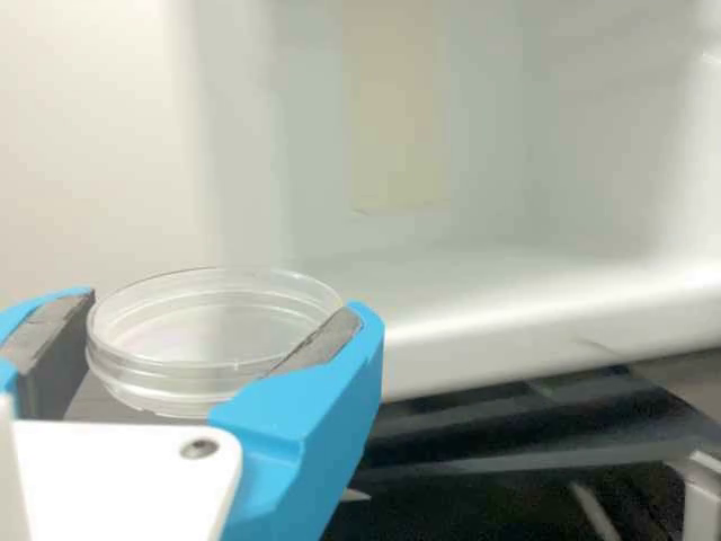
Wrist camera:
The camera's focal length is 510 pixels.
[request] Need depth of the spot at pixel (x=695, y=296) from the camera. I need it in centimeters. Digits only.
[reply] 29.2
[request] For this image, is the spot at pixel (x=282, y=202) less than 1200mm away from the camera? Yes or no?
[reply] Yes
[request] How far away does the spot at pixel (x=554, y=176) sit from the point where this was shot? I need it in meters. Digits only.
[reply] 0.476
